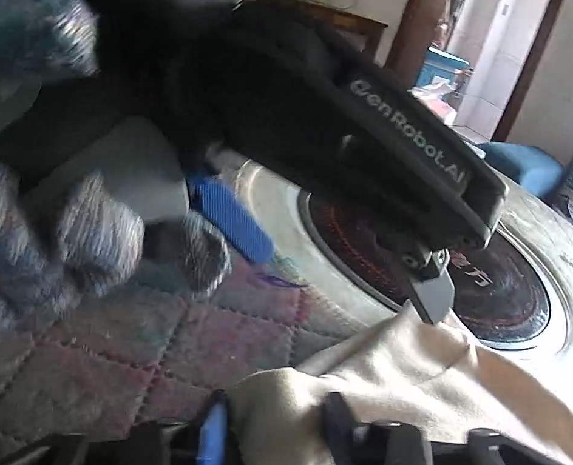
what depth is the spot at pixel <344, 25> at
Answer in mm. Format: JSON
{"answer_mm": 2370}
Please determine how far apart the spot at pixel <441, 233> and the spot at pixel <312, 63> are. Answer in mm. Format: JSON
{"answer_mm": 59}
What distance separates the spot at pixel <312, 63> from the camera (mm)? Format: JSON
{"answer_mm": 102}
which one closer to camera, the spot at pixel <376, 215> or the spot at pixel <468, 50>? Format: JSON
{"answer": "spot at pixel <376, 215>"}
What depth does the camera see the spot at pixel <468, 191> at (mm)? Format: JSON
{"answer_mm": 115}
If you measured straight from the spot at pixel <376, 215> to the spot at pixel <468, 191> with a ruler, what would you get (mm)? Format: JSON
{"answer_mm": 29}
